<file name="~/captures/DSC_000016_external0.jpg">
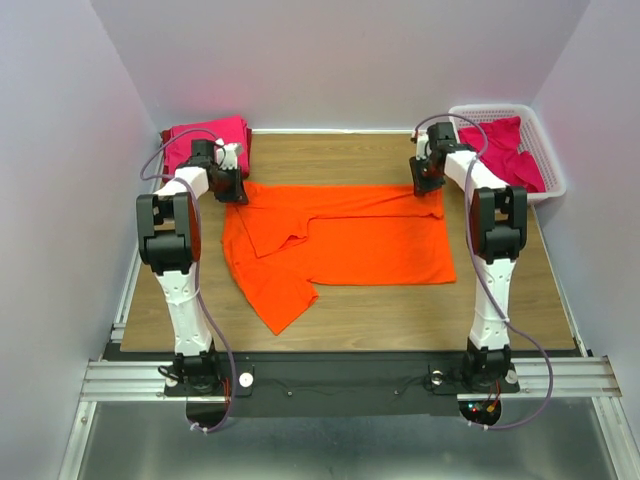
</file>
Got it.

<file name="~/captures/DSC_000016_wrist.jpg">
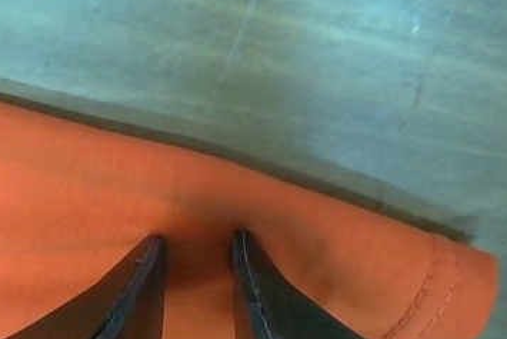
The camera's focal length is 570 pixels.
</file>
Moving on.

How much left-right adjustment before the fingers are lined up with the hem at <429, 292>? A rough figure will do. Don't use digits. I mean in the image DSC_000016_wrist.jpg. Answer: right: sixty-one millimetres
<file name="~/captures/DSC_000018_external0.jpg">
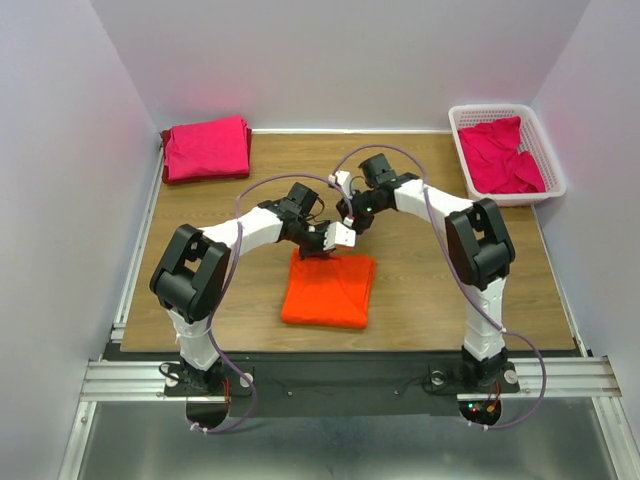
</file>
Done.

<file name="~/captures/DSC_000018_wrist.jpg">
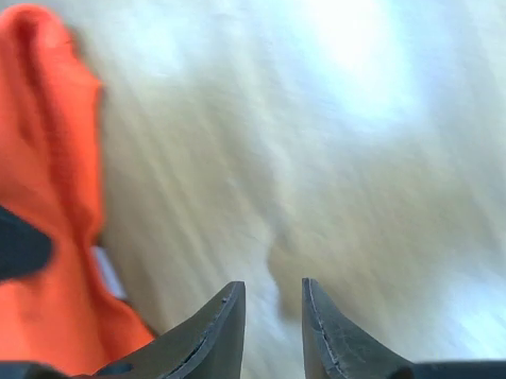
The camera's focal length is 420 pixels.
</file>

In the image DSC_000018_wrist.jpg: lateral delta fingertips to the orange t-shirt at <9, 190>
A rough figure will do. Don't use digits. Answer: left: one hundred seven millimetres
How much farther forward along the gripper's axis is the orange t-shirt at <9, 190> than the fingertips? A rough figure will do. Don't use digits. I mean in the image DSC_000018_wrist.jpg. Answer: forty-two millimetres
